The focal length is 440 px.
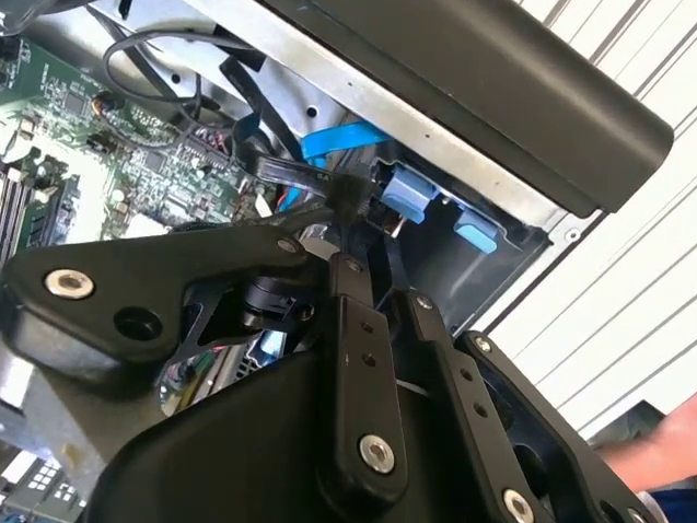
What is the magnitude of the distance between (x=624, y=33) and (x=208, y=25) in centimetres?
24.0

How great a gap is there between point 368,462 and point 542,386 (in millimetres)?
390

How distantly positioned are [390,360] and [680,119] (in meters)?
0.303

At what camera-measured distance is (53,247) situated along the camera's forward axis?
0.241 feet

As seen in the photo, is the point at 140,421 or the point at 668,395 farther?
the point at 668,395

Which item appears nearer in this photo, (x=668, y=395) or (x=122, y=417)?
(x=122, y=417)

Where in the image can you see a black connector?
(348,197)

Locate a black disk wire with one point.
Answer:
(281,167)

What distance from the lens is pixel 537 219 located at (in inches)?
5.70

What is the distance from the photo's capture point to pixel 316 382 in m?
0.084

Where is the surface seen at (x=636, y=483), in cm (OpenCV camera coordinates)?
(35.7, 27.5, 53.3)

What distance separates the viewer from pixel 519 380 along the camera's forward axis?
10.9 cm

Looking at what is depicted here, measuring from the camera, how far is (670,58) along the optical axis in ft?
0.859

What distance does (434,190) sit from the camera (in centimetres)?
16.0

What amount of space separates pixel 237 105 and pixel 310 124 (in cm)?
10.8

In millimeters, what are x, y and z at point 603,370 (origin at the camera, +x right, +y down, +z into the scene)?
(229, 98, 387)

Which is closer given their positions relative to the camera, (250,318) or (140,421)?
(140,421)

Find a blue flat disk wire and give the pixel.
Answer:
(341, 139)

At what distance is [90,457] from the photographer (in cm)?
6.0

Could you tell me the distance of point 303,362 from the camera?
3.41 inches
